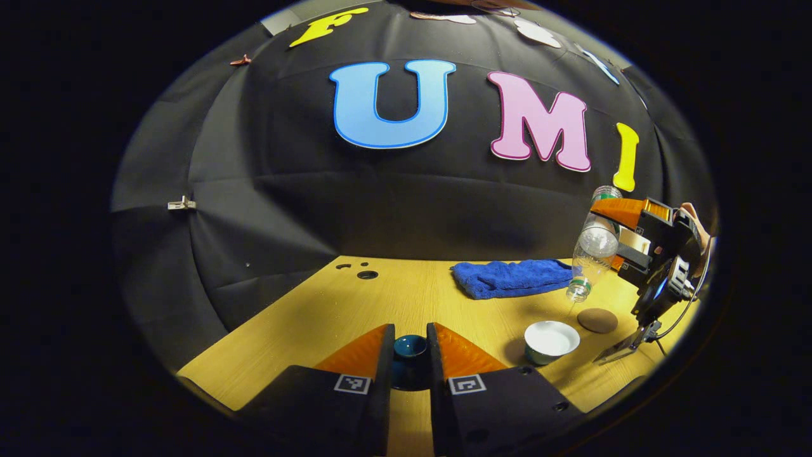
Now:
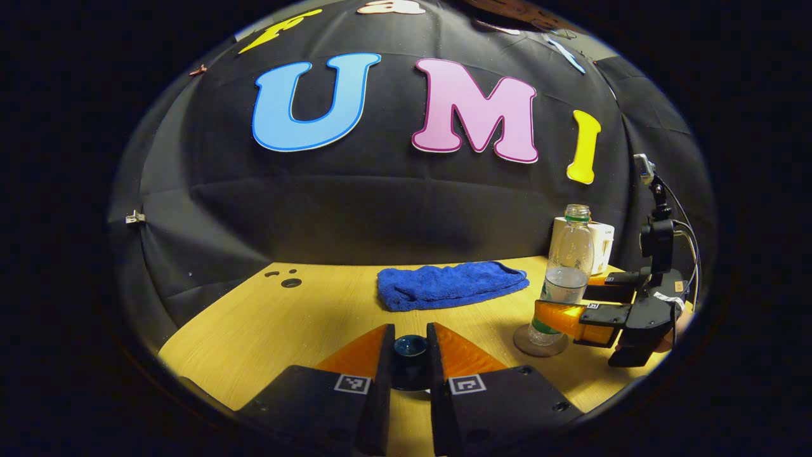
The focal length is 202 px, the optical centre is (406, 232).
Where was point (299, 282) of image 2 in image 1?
[375, 274]
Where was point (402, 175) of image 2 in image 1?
[481, 178]
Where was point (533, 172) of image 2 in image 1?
[586, 179]
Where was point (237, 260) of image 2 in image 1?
[303, 252]
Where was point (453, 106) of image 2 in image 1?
[523, 118]
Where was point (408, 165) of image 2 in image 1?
[487, 169]
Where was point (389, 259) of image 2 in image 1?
[457, 256]
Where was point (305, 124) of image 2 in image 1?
[393, 123]
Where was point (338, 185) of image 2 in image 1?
[423, 183]
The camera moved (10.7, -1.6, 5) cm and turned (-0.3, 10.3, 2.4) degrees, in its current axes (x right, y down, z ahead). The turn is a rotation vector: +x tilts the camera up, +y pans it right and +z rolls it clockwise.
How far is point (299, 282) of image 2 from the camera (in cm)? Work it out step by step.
Match in image 1: (375, 274)
Lens distortion: too large to triangulate
Depth ≈ 46.2 cm
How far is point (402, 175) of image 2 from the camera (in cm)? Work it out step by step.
Match in image 1: (481, 178)
Lens distortion: too large to triangulate
Depth ≈ 45.3 cm
